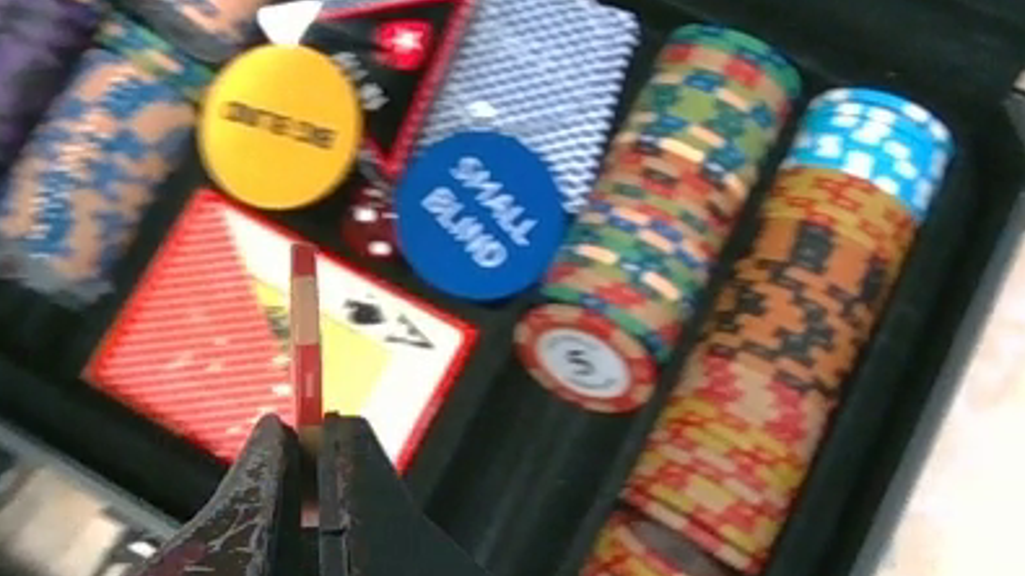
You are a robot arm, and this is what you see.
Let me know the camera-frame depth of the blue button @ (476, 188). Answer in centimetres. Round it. 32 cm
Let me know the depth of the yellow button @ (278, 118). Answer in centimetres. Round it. 32 cm
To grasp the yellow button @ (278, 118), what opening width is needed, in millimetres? 49 mm
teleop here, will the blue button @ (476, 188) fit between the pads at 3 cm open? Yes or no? no
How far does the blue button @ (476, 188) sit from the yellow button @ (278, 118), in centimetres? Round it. 6 cm
